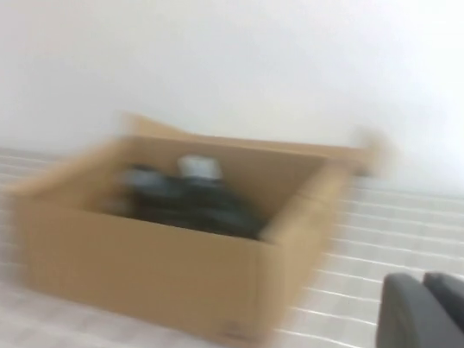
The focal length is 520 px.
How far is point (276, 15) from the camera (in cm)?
77.5
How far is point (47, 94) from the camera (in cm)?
102.2
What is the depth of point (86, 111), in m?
1.001
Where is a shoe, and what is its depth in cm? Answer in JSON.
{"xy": [190, 202], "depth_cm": 60.8}
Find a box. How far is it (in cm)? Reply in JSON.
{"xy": [164, 268], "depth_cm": 49.5}
